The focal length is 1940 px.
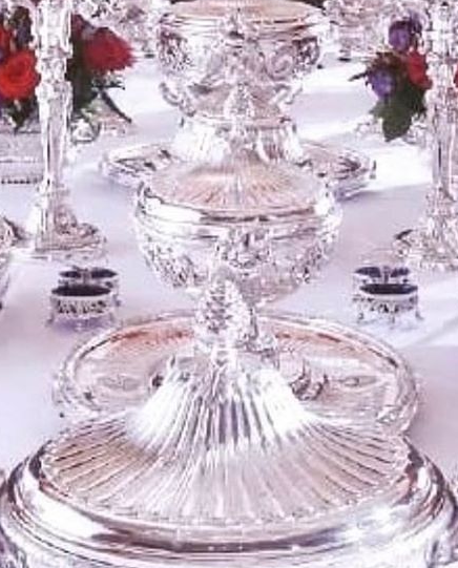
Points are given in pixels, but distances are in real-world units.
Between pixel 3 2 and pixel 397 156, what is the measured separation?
766 millimetres

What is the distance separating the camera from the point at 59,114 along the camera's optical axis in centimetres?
272

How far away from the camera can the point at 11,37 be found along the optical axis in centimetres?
301

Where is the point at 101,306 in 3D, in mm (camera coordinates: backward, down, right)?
(-2203, 25, -145)

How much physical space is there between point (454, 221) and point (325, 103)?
1.52 metres

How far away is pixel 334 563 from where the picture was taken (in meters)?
0.97

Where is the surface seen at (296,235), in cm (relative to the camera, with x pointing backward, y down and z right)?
(-198, -5, 7)

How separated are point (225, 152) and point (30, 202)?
817mm

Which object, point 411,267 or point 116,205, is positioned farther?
point 116,205

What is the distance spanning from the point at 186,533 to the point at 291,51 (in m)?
2.46

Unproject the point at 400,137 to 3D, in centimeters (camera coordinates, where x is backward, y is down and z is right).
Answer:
(-329, -25, 29)

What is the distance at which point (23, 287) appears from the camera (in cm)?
241

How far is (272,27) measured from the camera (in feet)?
11.0

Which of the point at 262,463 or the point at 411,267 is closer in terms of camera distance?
the point at 262,463

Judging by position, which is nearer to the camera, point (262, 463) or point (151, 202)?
point (262, 463)

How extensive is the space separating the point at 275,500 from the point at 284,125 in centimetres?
149

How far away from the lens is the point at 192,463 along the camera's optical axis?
3.37ft

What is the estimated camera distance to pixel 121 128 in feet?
11.5

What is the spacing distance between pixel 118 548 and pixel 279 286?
1.03 metres

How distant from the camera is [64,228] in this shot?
2583 millimetres

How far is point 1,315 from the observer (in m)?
2.27

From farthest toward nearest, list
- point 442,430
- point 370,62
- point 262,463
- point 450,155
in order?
point 370,62
point 450,155
point 442,430
point 262,463

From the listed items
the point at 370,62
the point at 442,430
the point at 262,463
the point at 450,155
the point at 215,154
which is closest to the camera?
the point at 262,463
